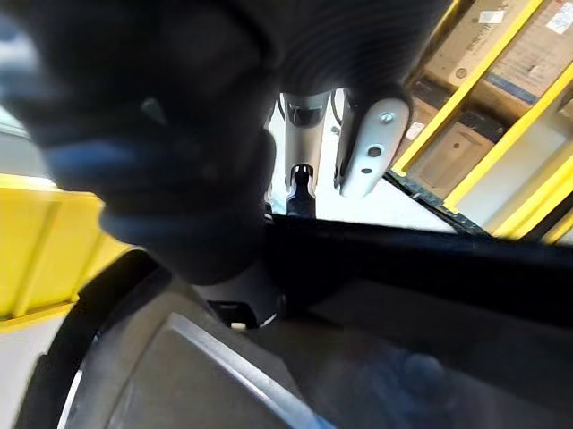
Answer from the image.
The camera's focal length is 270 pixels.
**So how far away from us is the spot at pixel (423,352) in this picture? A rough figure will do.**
Maybe 3 inches.

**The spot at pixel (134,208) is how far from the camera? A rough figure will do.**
The spot at pixel (134,208) sits about 2 inches away.

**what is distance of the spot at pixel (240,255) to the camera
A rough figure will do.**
Roughly 3 inches.

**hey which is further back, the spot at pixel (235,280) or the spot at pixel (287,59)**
The spot at pixel (235,280) lies farther out.

